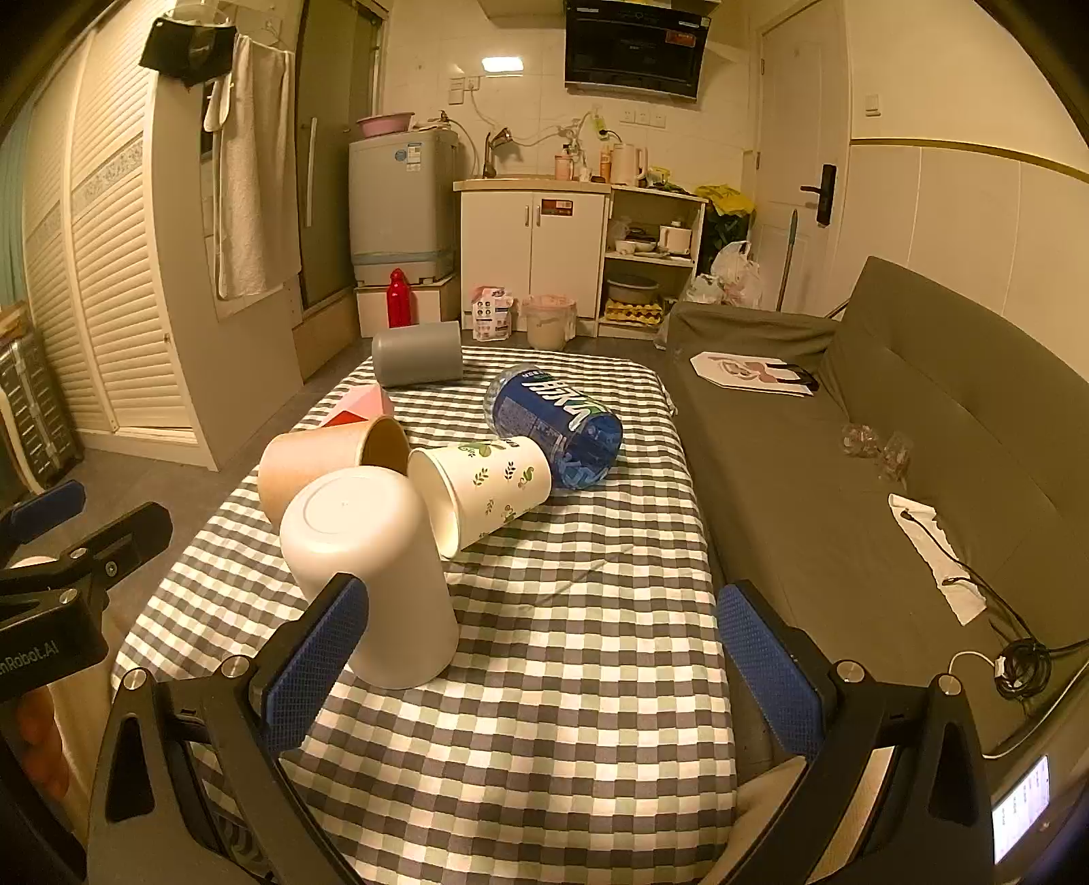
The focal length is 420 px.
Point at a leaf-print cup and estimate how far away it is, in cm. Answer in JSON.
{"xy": [474, 487], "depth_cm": 24.3}
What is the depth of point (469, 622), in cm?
22.6
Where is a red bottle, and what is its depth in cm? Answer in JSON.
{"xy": [399, 296], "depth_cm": 179.1}
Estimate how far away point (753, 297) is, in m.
1.746
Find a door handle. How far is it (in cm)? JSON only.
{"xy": [825, 188], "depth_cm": 105.4}
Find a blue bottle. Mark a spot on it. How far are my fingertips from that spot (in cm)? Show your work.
Where the fingertips would meet: pixel (548, 572), depth ≈ 12.9 cm
Blue bottle: pixel (580, 438), depth ≈ 29.4 cm
Forward = object depth − fingertip depth = 29.4 − 12.9 = 16.5 cm
Right of the fingertips ≈ 2.4 cm
Down from the fingertips ≈ -5.0 cm
Straight-line distance = √(forward² + right² + down²) = √(16.5² + 2.4² + (-5.0)²) = 17.4 cm
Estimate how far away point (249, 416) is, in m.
1.219
